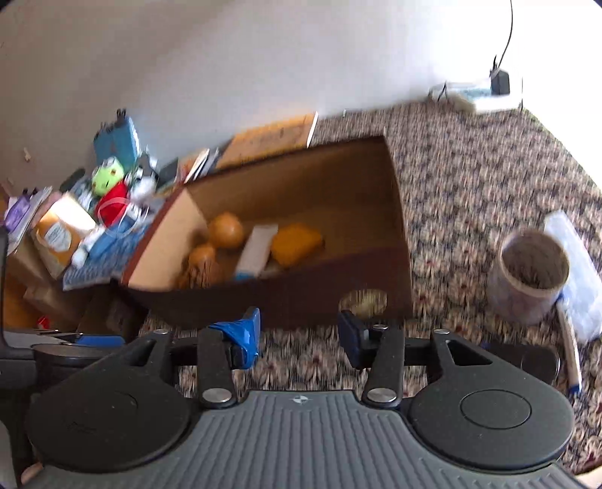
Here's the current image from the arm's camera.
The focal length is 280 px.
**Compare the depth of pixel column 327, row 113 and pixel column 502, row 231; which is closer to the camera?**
pixel column 502, row 231

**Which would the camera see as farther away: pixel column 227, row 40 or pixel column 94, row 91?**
pixel column 94, row 91

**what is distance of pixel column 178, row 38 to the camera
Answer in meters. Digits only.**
0.569

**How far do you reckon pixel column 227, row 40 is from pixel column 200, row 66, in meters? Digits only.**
0.112

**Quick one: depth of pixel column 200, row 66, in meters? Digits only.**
0.630

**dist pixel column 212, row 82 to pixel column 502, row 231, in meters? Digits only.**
0.766

